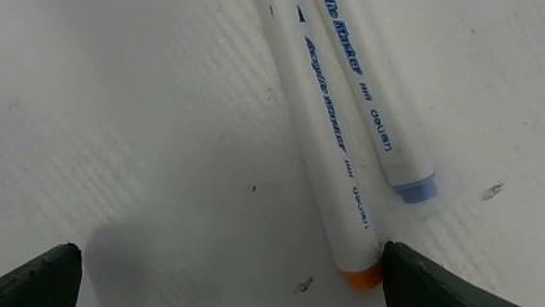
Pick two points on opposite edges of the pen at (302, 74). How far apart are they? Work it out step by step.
Physical size ≈ 1.2 cm
Endpoints: (281, 82), (321, 69)
Size in the image = √((321 − 281)² + (82 − 69)²) = 42 px
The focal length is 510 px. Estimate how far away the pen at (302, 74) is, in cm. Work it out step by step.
Distance from the camera = focal length × physical size ÷ size in the image = 510 × 1.2 ÷ 42 = 14.6 cm
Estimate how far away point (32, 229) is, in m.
0.157
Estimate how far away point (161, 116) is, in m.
0.151
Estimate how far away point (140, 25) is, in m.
0.150
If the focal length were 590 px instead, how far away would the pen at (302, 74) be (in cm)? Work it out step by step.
Distance from the camera = focal length × physical size ÷ size in the image = 590 × 1.2 ÷ 42 = 16.9 cm
